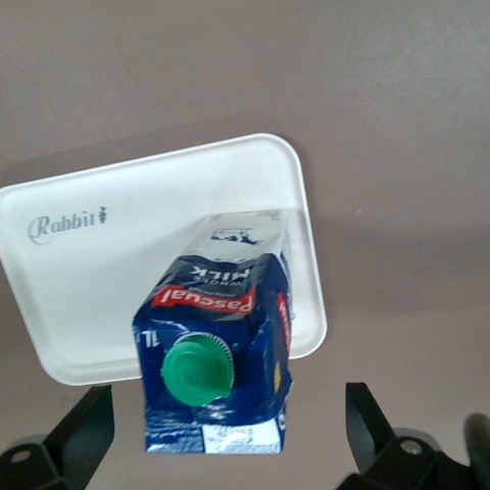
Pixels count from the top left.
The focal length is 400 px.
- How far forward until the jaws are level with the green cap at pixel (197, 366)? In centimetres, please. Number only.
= 1.5
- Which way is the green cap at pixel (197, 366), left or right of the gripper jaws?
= left
